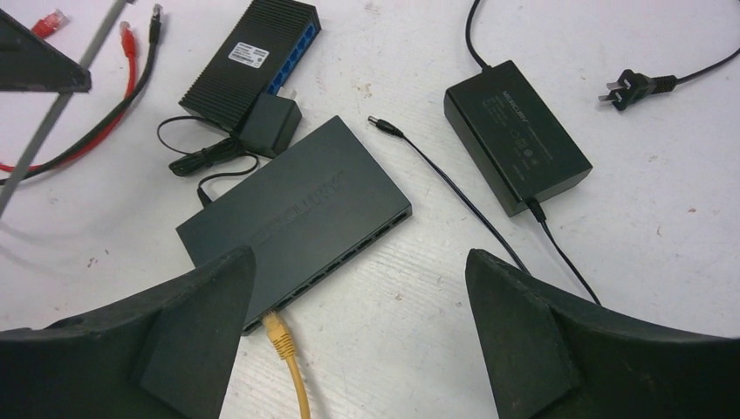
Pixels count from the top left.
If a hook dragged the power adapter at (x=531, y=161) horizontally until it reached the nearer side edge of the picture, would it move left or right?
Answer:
Right
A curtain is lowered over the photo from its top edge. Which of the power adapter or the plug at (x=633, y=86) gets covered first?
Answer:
The plug
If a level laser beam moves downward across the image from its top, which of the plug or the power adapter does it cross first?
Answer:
The plug
